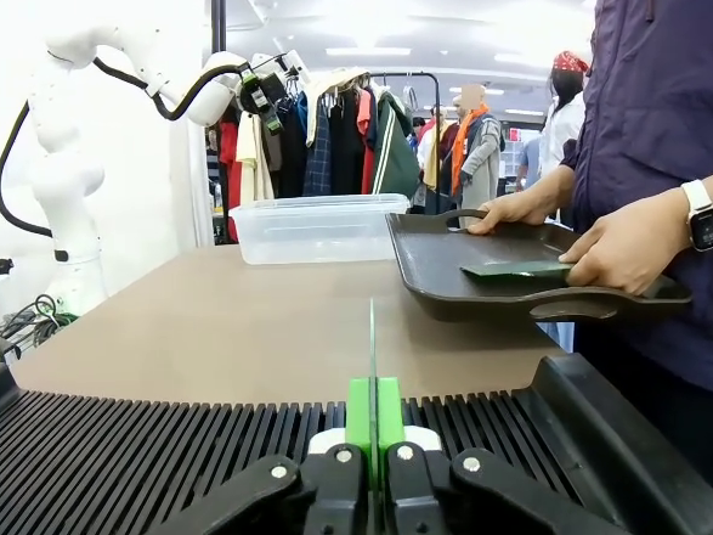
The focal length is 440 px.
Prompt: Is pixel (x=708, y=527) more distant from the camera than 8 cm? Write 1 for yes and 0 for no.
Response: 1

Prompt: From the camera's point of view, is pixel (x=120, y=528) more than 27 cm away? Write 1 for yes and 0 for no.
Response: 0

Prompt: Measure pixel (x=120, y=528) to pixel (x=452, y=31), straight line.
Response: Somewhere around 509.1 cm.

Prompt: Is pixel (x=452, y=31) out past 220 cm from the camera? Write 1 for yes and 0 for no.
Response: 1

